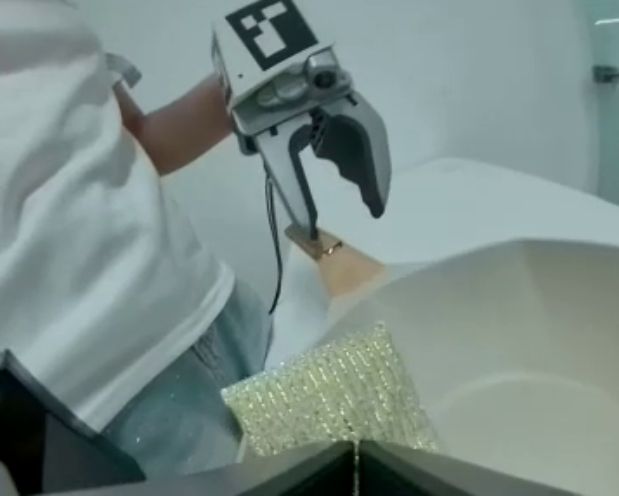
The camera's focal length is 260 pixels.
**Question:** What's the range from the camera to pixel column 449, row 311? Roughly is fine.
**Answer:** It's 18 cm away.

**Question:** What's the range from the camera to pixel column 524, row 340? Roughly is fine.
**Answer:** It's 16 cm away.

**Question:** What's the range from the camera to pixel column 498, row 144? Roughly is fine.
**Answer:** It's 93 cm away.

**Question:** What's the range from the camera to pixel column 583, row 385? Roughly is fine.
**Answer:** It's 11 cm away.

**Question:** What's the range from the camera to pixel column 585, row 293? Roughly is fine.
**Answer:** It's 13 cm away.

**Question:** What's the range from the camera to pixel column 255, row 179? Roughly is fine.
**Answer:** It's 92 cm away.

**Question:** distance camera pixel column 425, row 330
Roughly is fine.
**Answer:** 18 cm.

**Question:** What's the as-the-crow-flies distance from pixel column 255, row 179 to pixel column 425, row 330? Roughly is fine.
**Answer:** That's roughly 84 cm.

